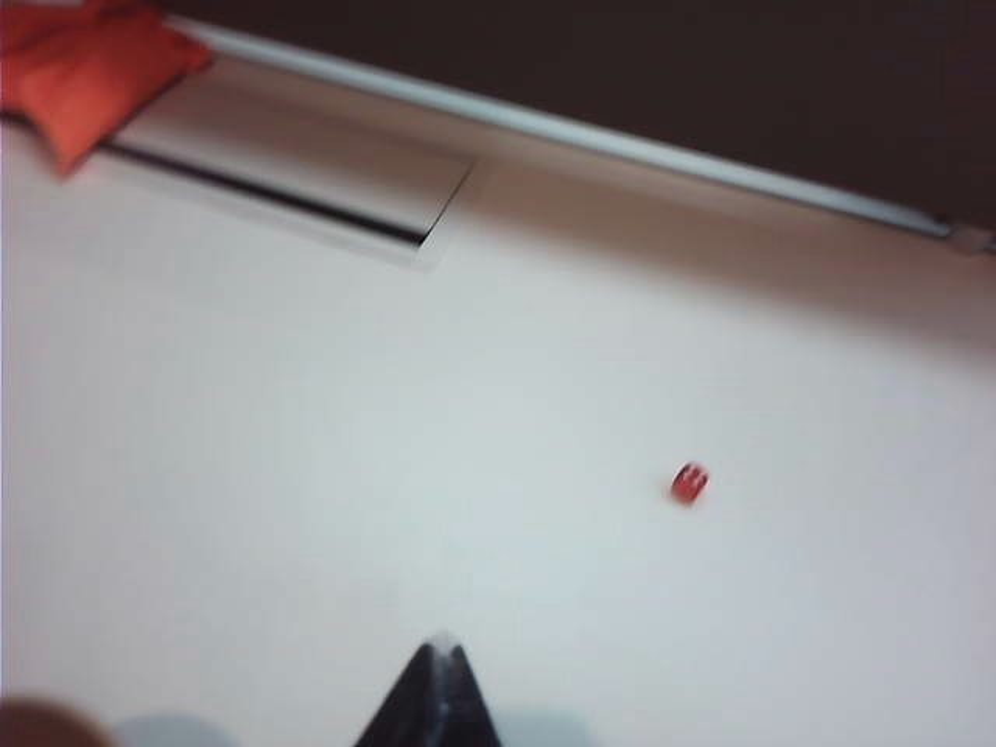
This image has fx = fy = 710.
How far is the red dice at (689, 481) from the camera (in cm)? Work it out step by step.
Physical span ≈ 1.8 cm
Edge pixels: (677, 498), (700, 467)
Span in pixels = sqrt((700 - 677)^2 + (498 - 467)^2) = 39 px
Depth = focal length * physical span / span in pixels = 710 * 1.8 / 39 = 32.8 cm
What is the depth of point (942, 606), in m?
0.298
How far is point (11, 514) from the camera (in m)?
0.294
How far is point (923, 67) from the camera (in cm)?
38.2
